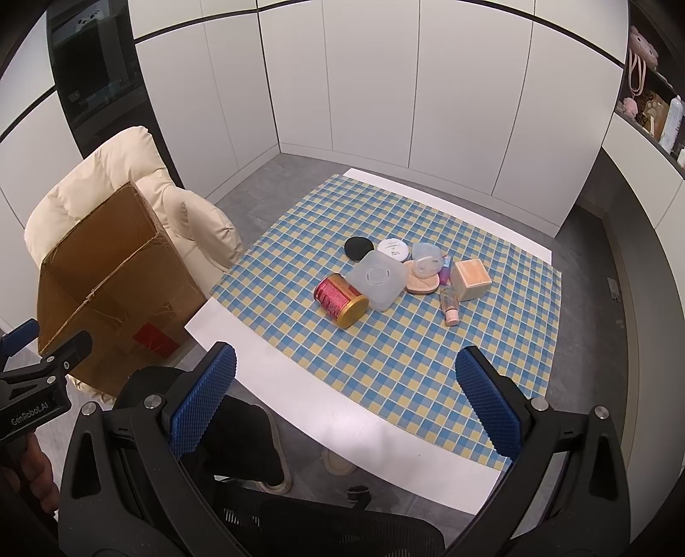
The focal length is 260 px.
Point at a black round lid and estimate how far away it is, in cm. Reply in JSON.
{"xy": [358, 247], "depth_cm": 47.1}
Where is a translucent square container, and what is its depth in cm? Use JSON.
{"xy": [377, 279], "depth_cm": 40.2}
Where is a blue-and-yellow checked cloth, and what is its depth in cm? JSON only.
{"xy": [385, 343], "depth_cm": 37.1}
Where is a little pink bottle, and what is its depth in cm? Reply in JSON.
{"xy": [451, 306], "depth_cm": 37.8}
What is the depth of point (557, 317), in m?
0.367
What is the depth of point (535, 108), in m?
0.723
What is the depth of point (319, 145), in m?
1.487
